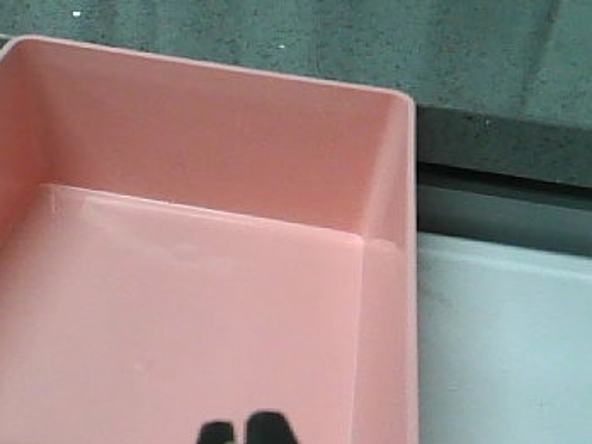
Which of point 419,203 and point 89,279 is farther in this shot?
point 419,203

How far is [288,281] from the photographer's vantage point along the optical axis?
0.495m

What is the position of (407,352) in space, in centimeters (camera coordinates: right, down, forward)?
(4.4, 5.2, 33.2)

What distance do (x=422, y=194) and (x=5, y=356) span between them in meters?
0.279

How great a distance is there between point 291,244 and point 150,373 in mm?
142

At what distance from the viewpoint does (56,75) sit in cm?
50.4

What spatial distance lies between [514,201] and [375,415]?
9.02 inches

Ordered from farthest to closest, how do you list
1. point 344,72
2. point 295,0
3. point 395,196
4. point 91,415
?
point 295,0 > point 344,72 > point 395,196 > point 91,415

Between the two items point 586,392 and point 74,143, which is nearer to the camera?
point 586,392

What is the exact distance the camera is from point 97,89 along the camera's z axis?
50.6cm

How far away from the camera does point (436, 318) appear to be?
488 mm

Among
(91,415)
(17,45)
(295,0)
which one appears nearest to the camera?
(91,415)

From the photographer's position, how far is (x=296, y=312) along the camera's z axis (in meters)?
0.473

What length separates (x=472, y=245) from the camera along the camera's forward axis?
0.552 meters

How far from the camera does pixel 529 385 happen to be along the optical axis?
0.454m

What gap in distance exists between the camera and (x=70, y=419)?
0.390 meters

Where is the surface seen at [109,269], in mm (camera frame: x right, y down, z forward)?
(-110, 28, 485)

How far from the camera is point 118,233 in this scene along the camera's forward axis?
1.684 feet

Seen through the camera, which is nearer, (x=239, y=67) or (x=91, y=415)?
(x=91, y=415)

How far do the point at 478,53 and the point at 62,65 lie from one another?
0.893 feet

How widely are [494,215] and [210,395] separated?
0.237m

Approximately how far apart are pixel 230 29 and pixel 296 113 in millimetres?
101

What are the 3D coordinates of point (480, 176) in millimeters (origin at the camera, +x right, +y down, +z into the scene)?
(117, -29, 539)
